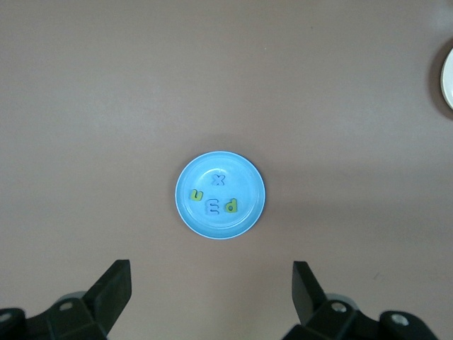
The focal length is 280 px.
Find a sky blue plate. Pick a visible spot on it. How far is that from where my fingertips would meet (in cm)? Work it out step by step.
Where the fingertips would meet: pixel (211, 276), depth ~ 16.4 cm
Sky blue plate: pixel (251, 216), depth ~ 62.6 cm
Ahead = object depth - fingertip depth = 62.6 - 16.4 = 46.2 cm
Right of the fingertips ~ 6.2 cm
Down from the fingertips ~ 3.7 cm
Straight-line distance = sqrt(ahead**2 + right**2 + down**2) = sqrt(46.2**2 + 6.2**2 + 3.7**2) = 46.8 cm
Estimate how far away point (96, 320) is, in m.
0.11
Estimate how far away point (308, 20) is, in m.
0.59
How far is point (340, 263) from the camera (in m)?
0.66
